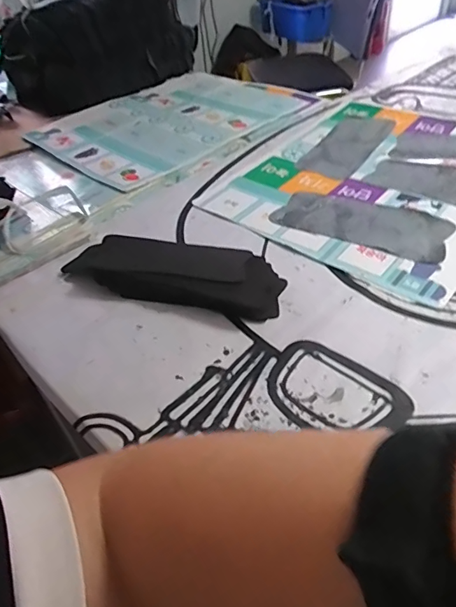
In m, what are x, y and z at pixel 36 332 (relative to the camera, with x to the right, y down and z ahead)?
(-0.222, 0.034, 0.543)

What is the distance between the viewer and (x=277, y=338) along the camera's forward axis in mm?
502

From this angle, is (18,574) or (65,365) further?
(65,365)

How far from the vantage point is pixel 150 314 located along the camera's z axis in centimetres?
54.9

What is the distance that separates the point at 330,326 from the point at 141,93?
87.6cm

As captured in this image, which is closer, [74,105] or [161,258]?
[161,258]

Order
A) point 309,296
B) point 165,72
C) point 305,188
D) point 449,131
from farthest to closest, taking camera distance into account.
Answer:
1. point 165,72
2. point 449,131
3. point 305,188
4. point 309,296

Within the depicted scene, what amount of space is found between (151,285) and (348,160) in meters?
0.409

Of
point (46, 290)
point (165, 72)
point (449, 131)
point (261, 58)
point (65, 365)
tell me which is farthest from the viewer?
point (261, 58)

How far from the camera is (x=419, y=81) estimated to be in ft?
3.268

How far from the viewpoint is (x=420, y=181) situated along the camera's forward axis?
68.3cm

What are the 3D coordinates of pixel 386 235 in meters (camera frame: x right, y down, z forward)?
(0.203, -0.087, 0.599)

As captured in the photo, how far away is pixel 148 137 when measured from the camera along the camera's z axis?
953mm

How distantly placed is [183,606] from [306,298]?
0.379 meters

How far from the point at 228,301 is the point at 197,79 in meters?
0.923

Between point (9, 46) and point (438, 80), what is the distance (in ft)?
3.100

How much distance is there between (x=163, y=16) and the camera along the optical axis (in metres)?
1.060

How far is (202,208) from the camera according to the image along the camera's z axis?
0.710 m

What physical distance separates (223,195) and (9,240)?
13.13 inches

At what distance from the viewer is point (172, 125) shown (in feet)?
3.208

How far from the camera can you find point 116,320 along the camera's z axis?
0.545 meters

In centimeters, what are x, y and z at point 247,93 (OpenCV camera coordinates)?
(4.4, -48.2, 107.3)
